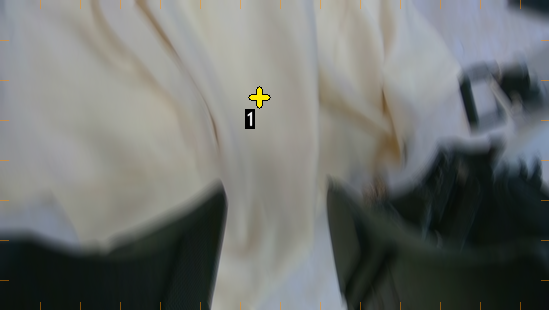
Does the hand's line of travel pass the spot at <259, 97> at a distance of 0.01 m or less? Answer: No.
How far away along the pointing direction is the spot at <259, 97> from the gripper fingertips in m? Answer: 0.104 m.
